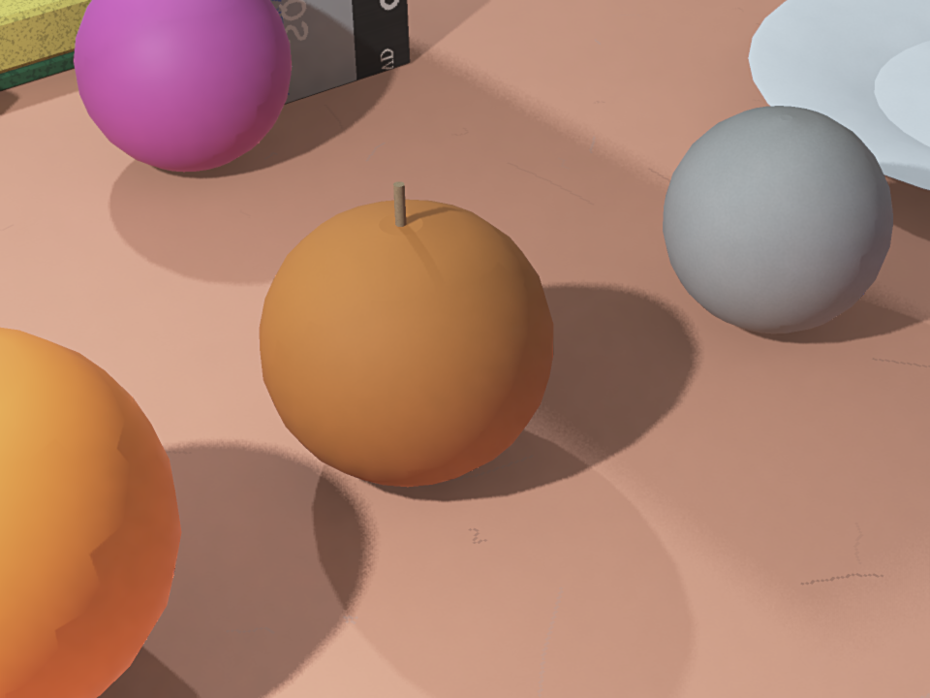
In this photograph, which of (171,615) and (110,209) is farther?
(110,209)

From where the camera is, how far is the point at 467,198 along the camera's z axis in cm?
51.8

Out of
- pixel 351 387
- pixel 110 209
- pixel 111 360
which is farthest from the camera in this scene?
pixel 110 209

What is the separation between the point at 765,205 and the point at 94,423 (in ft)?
0.596

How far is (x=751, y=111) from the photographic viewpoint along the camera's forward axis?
1.429 ft

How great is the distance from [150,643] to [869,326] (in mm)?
212

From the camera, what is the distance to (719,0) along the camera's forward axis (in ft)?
2.101

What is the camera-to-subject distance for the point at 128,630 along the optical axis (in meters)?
0.317

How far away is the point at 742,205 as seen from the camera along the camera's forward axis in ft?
1.365

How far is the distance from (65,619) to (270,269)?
0.648 ft

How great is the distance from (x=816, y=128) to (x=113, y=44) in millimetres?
207

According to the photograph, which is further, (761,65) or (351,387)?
(761,65)

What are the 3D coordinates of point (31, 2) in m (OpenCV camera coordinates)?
(-0.151, -0.121, 0.587)

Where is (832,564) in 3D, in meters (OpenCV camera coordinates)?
(0.082, 0.048, 0.376)

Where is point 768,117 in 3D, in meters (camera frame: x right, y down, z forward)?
(0.077, -0.059, 0.427)

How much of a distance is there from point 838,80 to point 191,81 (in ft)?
0.705

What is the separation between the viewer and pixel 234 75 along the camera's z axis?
1.634 feet

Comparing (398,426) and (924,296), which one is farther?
(924,296)

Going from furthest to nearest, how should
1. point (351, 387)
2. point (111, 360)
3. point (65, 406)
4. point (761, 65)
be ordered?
1. point (761, 65)
2. point (111, 360)
3. point (351, 387)
4. point (65, 406)

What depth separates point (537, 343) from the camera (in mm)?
379

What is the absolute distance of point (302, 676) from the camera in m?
0.351

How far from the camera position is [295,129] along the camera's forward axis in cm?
55.9

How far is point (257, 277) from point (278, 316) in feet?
0.350
